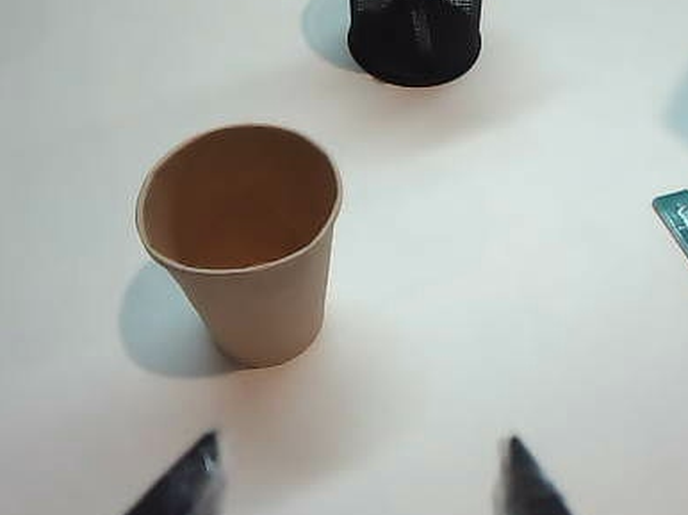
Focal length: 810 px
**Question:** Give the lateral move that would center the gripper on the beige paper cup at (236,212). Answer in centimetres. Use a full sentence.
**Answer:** The off-center distance of the beige paper cup at (236,212) from the gripper centerline is 8 centimetres to the left.

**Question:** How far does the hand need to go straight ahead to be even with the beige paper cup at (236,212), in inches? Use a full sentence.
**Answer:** Looking down the gripper's axis, the fingertips are behind the beige paper cup at (236,212) by 9 inches.

